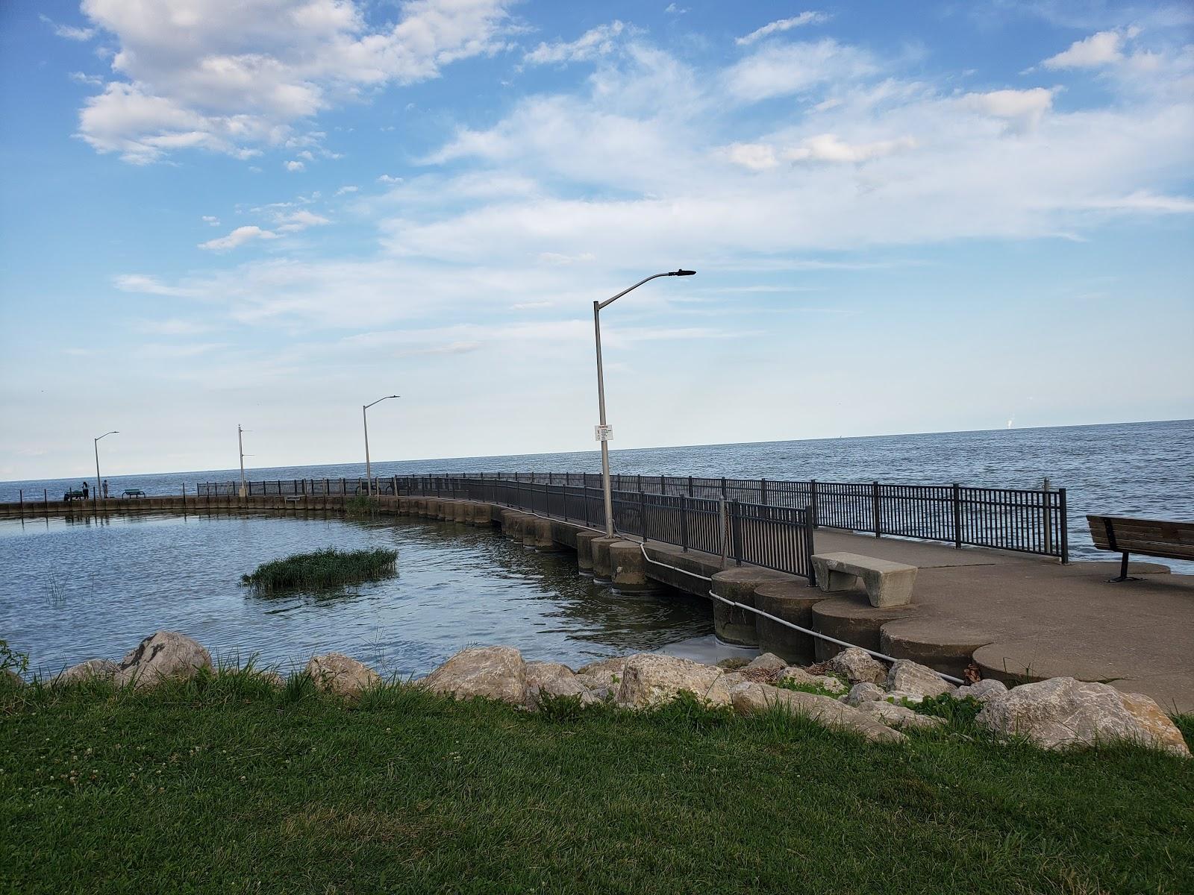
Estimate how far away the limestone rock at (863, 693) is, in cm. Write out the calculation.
Edge pixels: (843, 700), (885, 691)
Actual size ≈ 37.4 cm
Size in pixels = √((885 − 843)² + (700 − 691)²) = 43 px
Focal length ≈ 850 px
Distance from the camera = focal length × actual size ÷ size in pixels = 850 × 37.4 ÷ 43 = 739.3 cm
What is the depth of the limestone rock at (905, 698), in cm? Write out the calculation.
Edge pixels: (887, 697), (924, 697)
Actual size ≈ 32.5 cm
Size in pixels = 924 − 887 = 37 px
Distance from the camera = focal length × actual size ÷ size in pixels = 850 × 32.5 ÷ 37 = 746.6 cm
